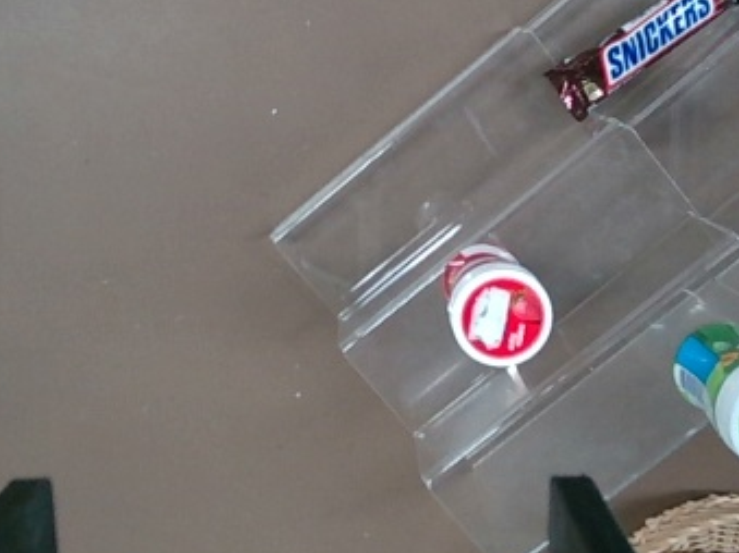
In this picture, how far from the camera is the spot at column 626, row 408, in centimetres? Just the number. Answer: 53.7
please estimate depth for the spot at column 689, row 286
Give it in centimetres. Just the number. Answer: 48.4
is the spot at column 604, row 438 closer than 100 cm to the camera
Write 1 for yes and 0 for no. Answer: 1
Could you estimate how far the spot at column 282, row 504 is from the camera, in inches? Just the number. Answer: 26.0
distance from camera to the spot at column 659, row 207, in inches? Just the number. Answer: 23.7
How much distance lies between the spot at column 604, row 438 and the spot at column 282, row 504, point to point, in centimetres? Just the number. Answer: 24.9
